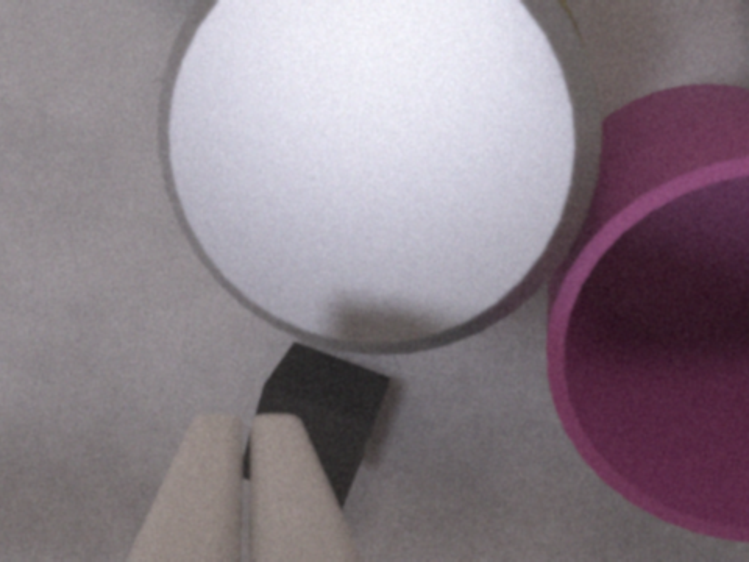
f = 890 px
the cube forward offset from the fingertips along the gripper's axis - 10 cm.
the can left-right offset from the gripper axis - Right: 2 cm.
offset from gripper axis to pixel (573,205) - Right: 5 cm, up: 2 cm.
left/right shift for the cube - Right: 2 cm.
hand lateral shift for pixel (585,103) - Right: 5 cm.
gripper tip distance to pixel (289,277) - 4 cm.
